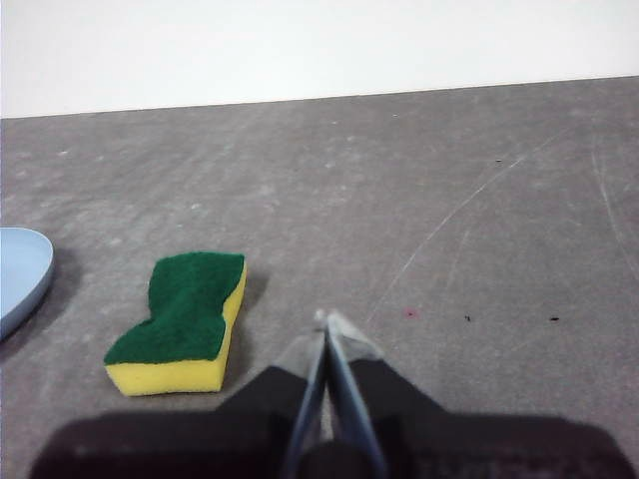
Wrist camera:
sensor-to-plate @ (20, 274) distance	15.1in
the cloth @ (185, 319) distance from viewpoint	10.8in
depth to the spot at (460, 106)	25.8in
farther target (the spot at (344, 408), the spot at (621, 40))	the spot at (621, 40)
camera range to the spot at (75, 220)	18.9in
